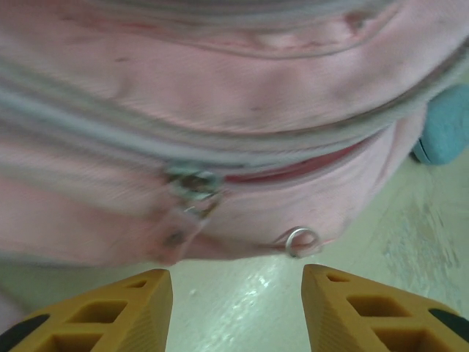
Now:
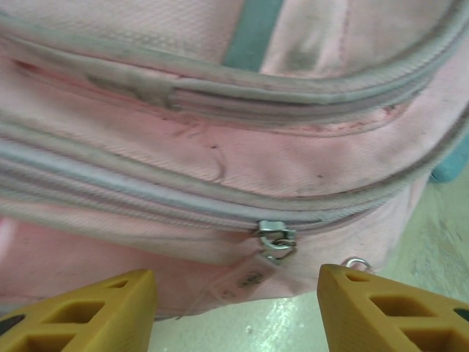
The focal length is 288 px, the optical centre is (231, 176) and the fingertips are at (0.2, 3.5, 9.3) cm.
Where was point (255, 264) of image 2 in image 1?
[176, 219]
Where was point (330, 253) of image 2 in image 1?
[271, 217]
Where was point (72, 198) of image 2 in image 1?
out of view
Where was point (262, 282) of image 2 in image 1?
[187, 240]
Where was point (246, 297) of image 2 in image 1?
[173, 257]
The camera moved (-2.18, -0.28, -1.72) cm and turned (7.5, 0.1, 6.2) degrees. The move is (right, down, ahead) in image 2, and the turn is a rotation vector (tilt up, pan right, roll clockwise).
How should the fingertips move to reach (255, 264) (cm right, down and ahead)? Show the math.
In image 1: (176, 219)
Lens distortion: small
Corrected for the turn = (176, 219) rotated by (-7.5, -0.1, -6.2) degrees = (181, 264)
Disparity in x = 181 − 255 = -74 px
Pixels from centre = 181 − 231 = -50 px
Depth = (focal length × move right − pixels from centre × move ahead) / disparity = (288 × (-2.18) − (-50) × (-1.72)) / (-74) = (-627.84 − 86) / (-74) = -713.84 / (-74) = 9.6 cm
Right of the camera = (x − centre x) × depth / focal length = (255 − 231) × 9.6 / 288 = 0.8 cm
Down from the camera = (y − centre y) × depth / focal length = (264 − 176) × 9.6 / 288 = 2.9 cm
Offset = (right, down, depth) − fingertips = (0.8, 2.9, 9.6) − (0.2, 3.5, 9.3) = (0.6, -0.6, 0.3) cm
Between the fingers? maybe
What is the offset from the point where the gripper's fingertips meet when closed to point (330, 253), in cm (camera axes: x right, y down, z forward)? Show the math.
In image 1: (271, 217)
Lens distortion: small
Corrected for the turn = (271, 217) rotated by (-7.5, -0.1, -6.2) degrees = (278, 252)
Disparity in x = 278 − 330 = -52 px
Pixels from centre = 278 − 231 = 47 px
Depth = (focal length × move right − pixels from centre × move ahead) / disparity = (288 × (-2.18) − 47 × (-1.72)) / (-52) = (-627.84 − (-80.84)) / (-52) = -547 / (-52) = 10.5 cm
Right of the camera = (x − centre x) × depth / focal length = (330 − 231) × 10.5 / 288 = 3.6 cm
Down from the camera = (y − centre y) × depth / focal length = (253 − 176) × 10.5 / 288 = 2.8 cm
Offset = (right, down, depth) − fingertips = (3.6, 2.8, 10.5) − (0.2, 3.5, 9.3) = (3.4, -0.7, 1.2) cm
Between the fingers? maybe
